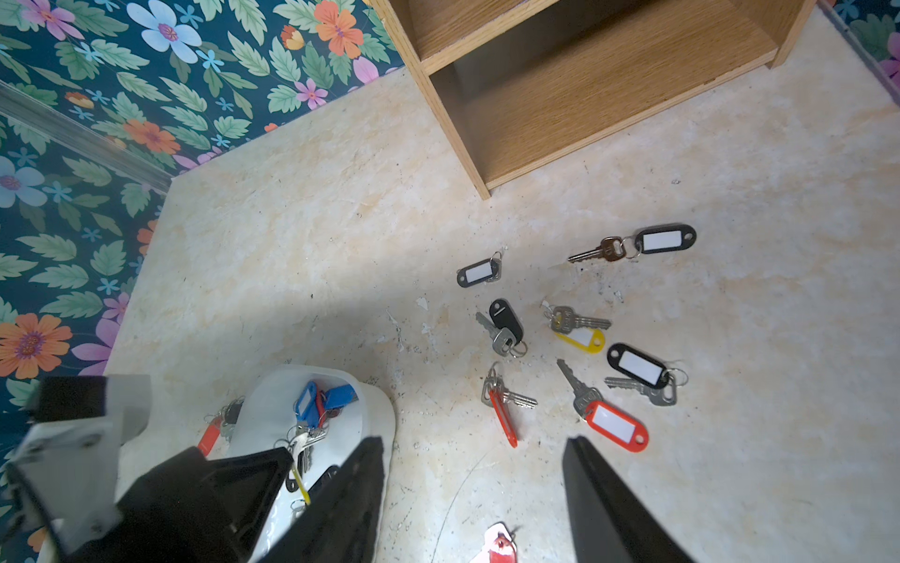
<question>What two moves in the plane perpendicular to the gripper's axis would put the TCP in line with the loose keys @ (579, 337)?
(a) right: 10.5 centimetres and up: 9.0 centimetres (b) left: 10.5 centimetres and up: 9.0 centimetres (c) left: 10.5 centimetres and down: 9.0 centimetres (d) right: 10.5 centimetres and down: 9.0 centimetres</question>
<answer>(d) right: 10.5 centimetres and down: 9.0 centimetres</answer>
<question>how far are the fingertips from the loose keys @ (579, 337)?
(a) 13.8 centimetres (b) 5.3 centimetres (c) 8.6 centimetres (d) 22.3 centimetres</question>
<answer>(d) 22.3 centimetres</answer>
